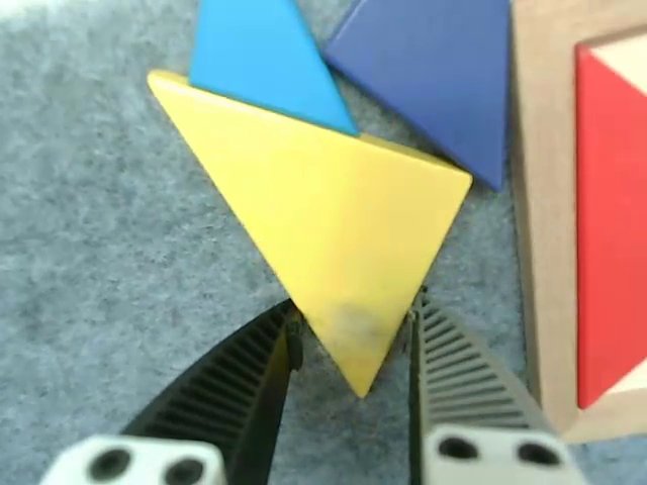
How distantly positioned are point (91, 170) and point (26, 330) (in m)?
0.059

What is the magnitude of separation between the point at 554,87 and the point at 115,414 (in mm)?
155

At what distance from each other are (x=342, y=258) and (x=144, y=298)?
0.058 metres

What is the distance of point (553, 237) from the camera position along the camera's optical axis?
4.32 inches

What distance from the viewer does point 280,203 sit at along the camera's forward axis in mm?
108

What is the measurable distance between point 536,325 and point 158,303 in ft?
0.337

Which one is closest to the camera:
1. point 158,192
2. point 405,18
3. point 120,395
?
point 405,18

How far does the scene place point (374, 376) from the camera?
5.15 inches

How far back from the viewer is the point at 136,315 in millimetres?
130

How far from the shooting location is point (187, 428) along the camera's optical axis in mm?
83

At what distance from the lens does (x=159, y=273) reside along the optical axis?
0.405 ft

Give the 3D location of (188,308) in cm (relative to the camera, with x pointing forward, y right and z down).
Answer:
(12.9, -3.8, 1.8)

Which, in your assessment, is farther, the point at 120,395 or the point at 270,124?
the point at 120,395

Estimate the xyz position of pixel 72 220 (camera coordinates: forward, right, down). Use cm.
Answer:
(11.7, -6.5, -0.6)

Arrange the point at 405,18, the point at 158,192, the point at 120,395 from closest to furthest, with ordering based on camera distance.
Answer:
1. the point at 405,18
2. the point at 158,192
3. the point at 120,395

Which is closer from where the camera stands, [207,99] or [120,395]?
[207,99]

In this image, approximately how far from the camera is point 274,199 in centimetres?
10.7

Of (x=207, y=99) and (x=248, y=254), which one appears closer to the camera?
(x=207, y=99)

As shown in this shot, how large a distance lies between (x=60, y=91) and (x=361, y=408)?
119mm

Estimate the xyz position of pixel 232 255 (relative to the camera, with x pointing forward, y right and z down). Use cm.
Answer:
(12.0, -2.4, 0.3)

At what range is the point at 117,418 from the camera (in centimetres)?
15.0

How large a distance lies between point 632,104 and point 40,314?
0.518 ft

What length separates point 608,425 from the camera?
0.133 metres
